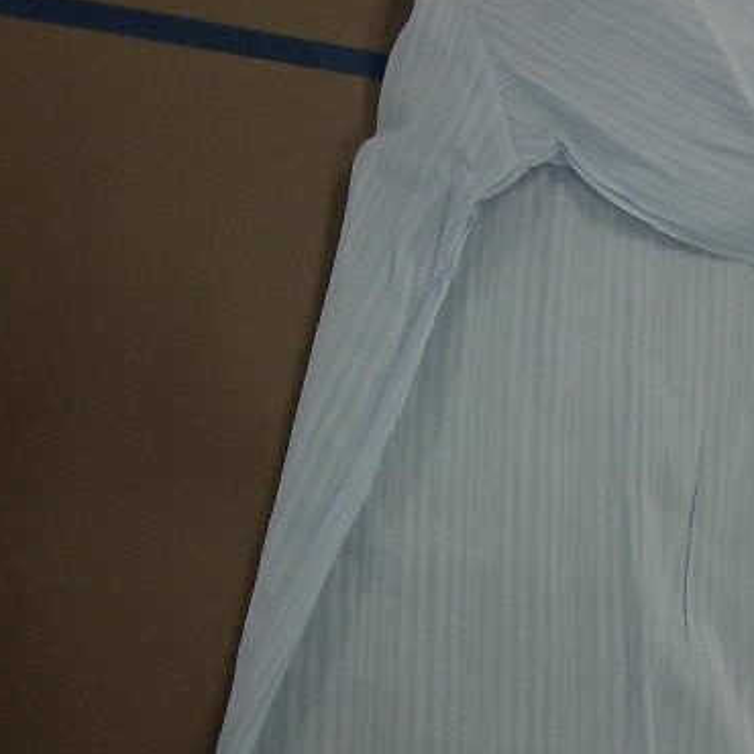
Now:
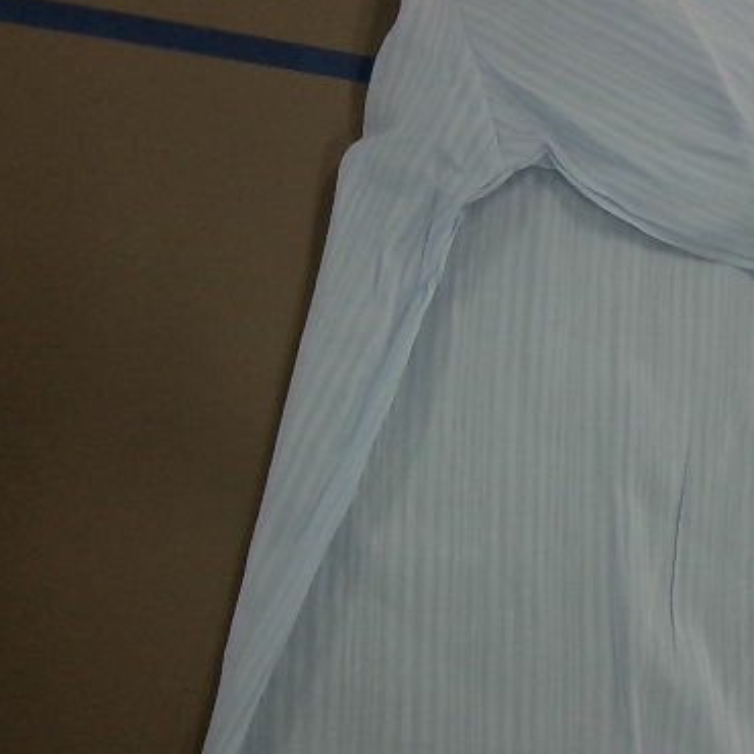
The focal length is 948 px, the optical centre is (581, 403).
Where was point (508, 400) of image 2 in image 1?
[522, 398]
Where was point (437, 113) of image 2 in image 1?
[451, 109]
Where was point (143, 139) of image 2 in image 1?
[158, 136]
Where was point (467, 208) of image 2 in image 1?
[481, 206]
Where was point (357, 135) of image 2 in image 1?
[371, 132]
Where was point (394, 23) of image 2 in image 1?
[407, 20]
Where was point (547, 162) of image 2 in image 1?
[561, 159]
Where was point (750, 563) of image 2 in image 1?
out of view
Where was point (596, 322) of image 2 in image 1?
[609, 320]
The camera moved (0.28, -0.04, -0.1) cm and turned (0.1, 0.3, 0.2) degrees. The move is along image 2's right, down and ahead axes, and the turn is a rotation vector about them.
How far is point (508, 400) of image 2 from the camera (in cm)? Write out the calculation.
Same point in image 1: (522, 398)
Lens distortion: small
With the camera's turn undone = (522, 398) rotated by (-0.1, -0.3, -0.2) degrees = (517, 400)
Shift in x = 517 - 508 = 9 px, too small to triangulate
Estimated depth ≈ 33.1 cm
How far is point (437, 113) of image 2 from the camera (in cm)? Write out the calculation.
Same point in image 1: (451, 109)
Lens distortion: small
With the camera's turn undone = (451, 109) rotated by (-0.1, -0.3, -0.2) degrees = (445, 111)
Shift in x = 445 - 437 = 8 px, too small to triangulate
Estimated depth ≈ 33.1 cm
